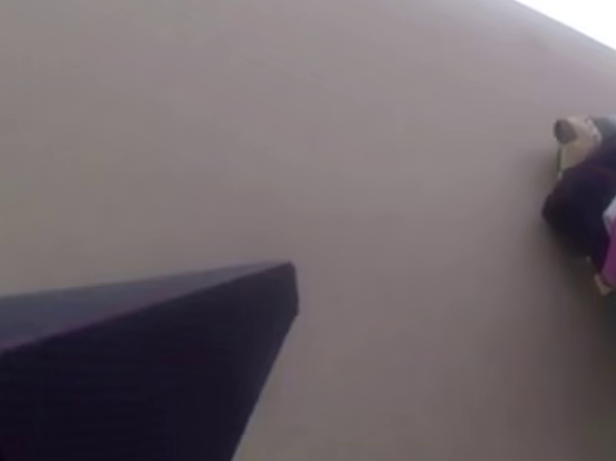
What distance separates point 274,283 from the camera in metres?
0.109

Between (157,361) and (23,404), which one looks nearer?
(23,404)

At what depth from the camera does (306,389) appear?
0.345 metres

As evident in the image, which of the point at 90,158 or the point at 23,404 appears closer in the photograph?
the point at 23,404

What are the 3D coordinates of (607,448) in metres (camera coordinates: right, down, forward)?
(0.165, 0.136, 0.333)

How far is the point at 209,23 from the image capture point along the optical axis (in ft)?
1.548

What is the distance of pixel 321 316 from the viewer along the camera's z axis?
1.206 feet

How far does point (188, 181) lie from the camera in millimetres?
403

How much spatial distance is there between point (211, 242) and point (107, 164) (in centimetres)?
8.9

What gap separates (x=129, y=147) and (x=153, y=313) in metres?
0.353

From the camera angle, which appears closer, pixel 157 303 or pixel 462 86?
pixel 157 303

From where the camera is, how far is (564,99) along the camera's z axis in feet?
1.550

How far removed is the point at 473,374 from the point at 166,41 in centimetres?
31.4

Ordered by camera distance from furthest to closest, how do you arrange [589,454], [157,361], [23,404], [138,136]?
1. [138,136]
2. [589,454]
3. [157,361]
4. [23,404]

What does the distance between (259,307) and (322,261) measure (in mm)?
282

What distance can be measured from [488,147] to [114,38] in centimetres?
29.1

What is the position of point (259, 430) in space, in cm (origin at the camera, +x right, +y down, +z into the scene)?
(-3.0, 10.6, 33.2)

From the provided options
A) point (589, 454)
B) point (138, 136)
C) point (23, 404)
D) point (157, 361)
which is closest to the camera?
point (23, 404)

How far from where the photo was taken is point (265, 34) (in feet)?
1.551

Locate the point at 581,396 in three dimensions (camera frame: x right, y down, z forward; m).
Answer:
(0.156, 0.105, 0.351)

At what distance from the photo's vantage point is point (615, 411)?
13.60 inches

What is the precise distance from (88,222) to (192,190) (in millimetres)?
70

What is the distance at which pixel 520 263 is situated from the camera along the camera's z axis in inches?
15.53
